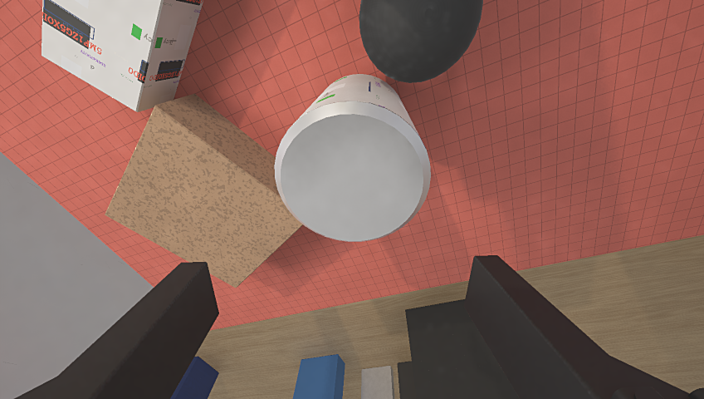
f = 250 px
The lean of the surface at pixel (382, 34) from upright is 49 deg.
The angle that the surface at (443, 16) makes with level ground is 10 deg.
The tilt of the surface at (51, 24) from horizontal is 0 deg.
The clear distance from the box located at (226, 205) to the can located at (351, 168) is 38 mm.
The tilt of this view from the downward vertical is 32 deg.
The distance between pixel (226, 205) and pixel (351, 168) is 140 mm.
